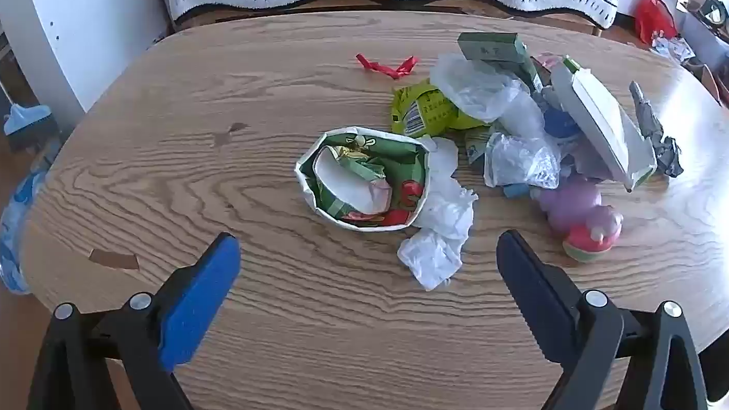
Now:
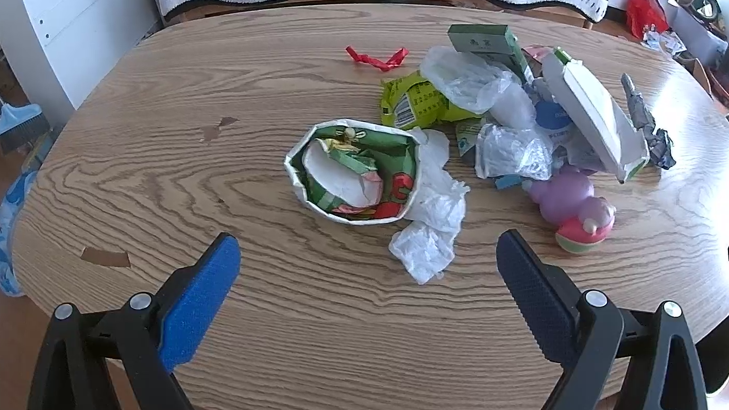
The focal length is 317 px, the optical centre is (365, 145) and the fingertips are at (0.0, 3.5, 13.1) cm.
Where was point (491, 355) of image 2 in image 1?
[500, 362]
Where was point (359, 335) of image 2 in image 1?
[368, 341]
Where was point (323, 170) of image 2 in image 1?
[333, 177]
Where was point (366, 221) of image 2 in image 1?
[375, 228]
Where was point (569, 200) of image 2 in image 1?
[577, 208]
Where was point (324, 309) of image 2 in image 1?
[333, 315]
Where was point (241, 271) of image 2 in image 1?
[249, 275]
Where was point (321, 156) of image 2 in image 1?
[331, 163]
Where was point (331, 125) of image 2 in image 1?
[341, 132]
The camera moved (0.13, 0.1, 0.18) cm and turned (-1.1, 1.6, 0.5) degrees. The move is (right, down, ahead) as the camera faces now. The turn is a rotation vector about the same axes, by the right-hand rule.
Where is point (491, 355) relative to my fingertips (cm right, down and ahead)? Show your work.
Same point in image 1: (500, 362)
Lens distortion: too large to triangulate
Depth by eye ≈ 16.0 cm
Right of the camera ≈ 8.2 cm
Down from the camera ≈ 13.6 cm
Offset = (right, down, depth) - fingertips = (8.2, 13.6, 16.0) - (0.0, 3.5, 13.1) = (8.2, 10.1, 2.9) cm
Between the fingers? no
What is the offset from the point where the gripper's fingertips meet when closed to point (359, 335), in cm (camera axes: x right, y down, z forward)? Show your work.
Same point in image 1: (368, 341)
Lens distortion: too large to triangulate
Depth by eye ≈ 17.6 cm
Right of the camera ≈ -0.3 cm
Down from the camera ≈ 12.1 cm
Offset = (right, down, depth) - fingertips = (-0.3, 12.1, 17.6) - (0.0, 3.5, 13.1) = (-0.3, 8.6, 4.5) cm
Between the fingers? no
